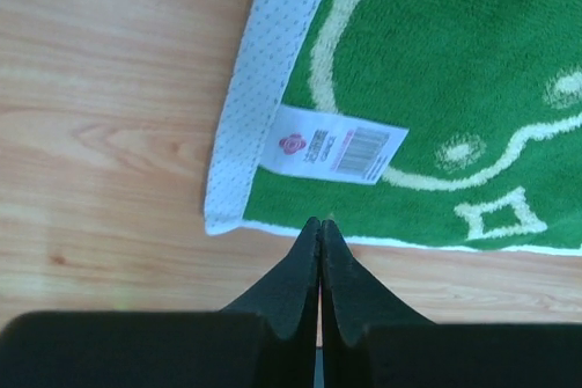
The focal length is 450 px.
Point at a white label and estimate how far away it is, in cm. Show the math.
Pixel: (311, 144)
Edge pixels: (268, 137), (390, 158)
Size in the image = sqrt((390 - 268)**2 + (158 - 137)**2) = 124 px
Actual size ~ 4.8 cm
Depth = focal length * actual size / size in the image = 450 * 4.8 / 124 = 17.4 cm
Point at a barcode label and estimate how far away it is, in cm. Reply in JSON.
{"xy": [360, 155], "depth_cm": 17.1}
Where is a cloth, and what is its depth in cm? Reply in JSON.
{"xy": [502, 22], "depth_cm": 13.6}
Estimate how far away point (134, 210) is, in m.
0.18
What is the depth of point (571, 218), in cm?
22.6
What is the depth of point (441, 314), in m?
0.30
